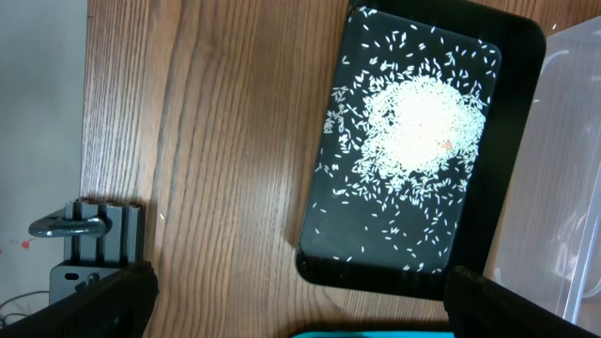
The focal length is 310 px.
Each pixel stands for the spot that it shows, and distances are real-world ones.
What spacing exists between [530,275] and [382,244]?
0.617 feet

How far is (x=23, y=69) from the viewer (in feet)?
2.322

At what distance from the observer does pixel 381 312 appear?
1.090 feet

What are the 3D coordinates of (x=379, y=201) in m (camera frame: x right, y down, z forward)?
(0.080, 0.032, 0.311)

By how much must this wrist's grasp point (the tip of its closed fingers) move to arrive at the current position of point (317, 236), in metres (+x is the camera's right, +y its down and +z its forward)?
(0.017, 0.033, 0.213)

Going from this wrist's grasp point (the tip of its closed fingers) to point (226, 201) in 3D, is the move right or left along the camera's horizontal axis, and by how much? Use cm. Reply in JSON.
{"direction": "left", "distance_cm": 7.1}

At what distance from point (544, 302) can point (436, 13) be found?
35.1 centimetres

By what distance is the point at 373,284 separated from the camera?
0.302 m

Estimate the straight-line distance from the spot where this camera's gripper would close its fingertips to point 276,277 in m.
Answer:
0.231

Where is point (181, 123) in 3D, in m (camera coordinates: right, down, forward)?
(-0.110, -0.043, 0.280)

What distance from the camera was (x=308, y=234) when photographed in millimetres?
307

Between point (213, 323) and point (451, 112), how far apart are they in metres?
0.323

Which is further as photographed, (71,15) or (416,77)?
(71,15)

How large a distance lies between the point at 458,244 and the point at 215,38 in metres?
0.319

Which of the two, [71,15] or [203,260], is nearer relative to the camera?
[203,260]

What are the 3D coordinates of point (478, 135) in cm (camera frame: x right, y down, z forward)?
(18.4, -3.6, 31.6)

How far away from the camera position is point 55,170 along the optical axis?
0.744 m

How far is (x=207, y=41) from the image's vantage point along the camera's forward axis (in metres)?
0.274

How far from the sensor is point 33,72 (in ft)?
2.335

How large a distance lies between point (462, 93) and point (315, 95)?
0.496ft

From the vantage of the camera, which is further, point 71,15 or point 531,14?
point 71,15

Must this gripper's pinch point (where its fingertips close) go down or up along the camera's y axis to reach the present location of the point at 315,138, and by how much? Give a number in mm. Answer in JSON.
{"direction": "up", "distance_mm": 64}

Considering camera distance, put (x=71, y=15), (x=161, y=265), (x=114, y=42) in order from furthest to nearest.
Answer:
(x=71, y=15) → (x=161, y=265) → (x=114, y=42)

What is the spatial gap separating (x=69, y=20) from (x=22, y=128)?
0.921 feet

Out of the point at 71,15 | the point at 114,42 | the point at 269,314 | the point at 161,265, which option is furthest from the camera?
the point at 71,15

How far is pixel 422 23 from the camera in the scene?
0.962 feet

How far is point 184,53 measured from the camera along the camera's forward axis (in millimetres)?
273
